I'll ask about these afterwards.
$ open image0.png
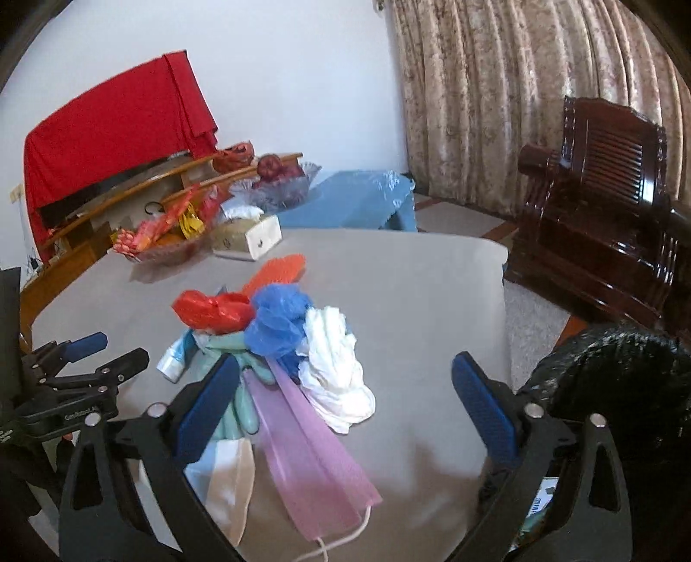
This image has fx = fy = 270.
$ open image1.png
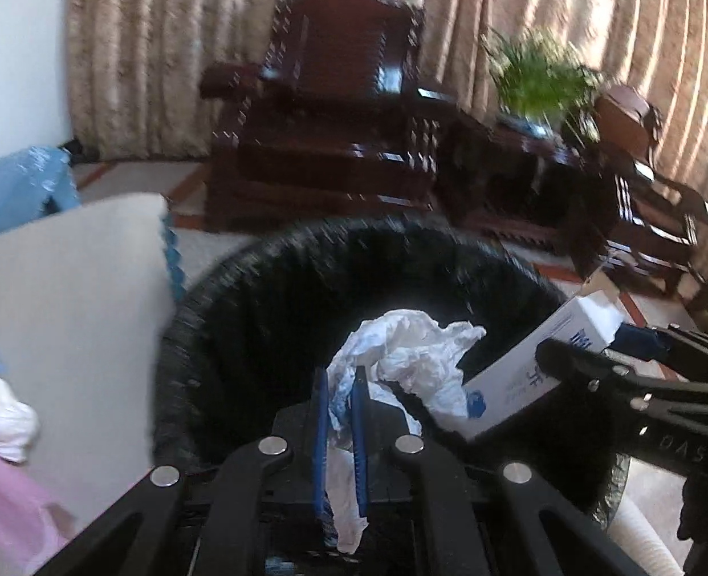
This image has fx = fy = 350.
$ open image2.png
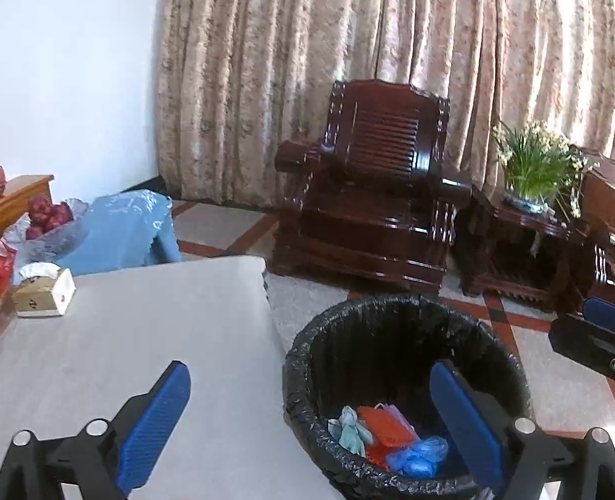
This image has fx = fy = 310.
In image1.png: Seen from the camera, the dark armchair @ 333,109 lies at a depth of 1.44 meters.
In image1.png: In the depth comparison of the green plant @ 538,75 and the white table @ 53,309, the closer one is the white table.
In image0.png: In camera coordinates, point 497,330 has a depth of 0.24 meters.
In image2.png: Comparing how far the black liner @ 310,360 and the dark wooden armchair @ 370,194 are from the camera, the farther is the dark wooden armchair.
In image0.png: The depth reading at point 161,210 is 1.31 meters.
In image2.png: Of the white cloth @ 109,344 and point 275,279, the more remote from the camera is point 275,279.
